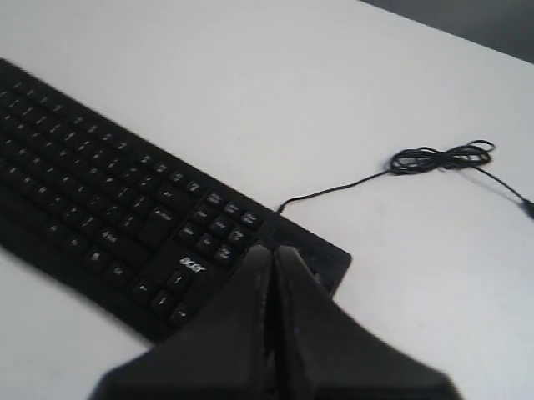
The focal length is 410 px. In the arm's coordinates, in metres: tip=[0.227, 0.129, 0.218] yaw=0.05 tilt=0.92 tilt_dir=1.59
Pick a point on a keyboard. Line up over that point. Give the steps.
Keyboard: pixel (103, 210)
Spot straight below the gripper: (249, 389)
Error right in the image ≈ -0.135 m
Error up in the image ≈ 0.142 m
Image right, in the arm's axes = (cos(yaw), sin(yaw)) = (cos(0.05), sin(0.05)) = (0.999, 0.050)
Image up, in the arm's axes = (-sin(yaw), cos(yaw)) = (-0.050, 0.999)
Move = error right × image right + error up × image up = -0.135 × (0.999, 0.050) + 0.142 × (-0.050, 0.999) = (-0.142, 0.135) m
Goal = tip + move = (0.227, 0.129) + (-0.142, 0.135) = (0.085, 0.264) m
Length of the move = √((-0.142)² + 0.135²) = 0.196 m
Already lined up (within 0.02 m)? 0.196 ≥ 0.02, so no
